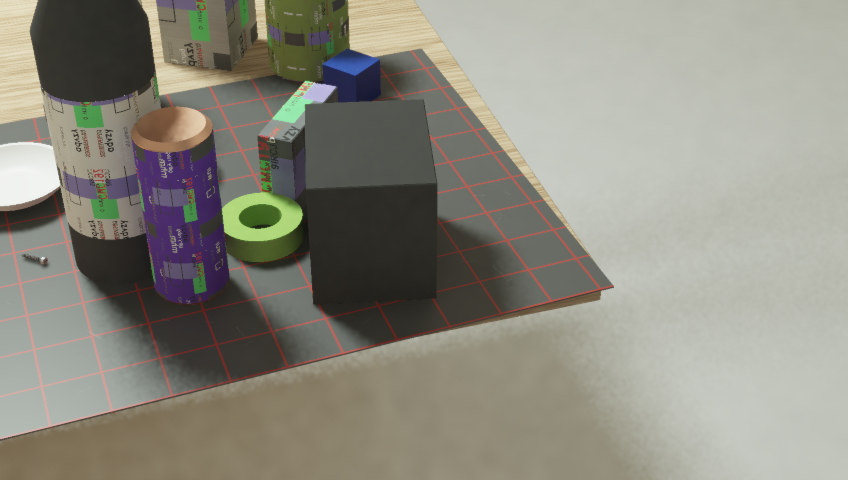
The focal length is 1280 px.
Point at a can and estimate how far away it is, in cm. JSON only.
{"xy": [181, 204], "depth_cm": 83.8}
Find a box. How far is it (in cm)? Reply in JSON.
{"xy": [371, 201], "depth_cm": 84.5}
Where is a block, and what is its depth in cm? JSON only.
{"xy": [353, 76], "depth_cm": 108.7}
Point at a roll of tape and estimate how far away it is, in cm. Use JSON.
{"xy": [265, 238], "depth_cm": 92.5}
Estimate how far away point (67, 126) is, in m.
0.838
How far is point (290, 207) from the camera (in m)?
0.957
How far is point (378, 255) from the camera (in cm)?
87.2
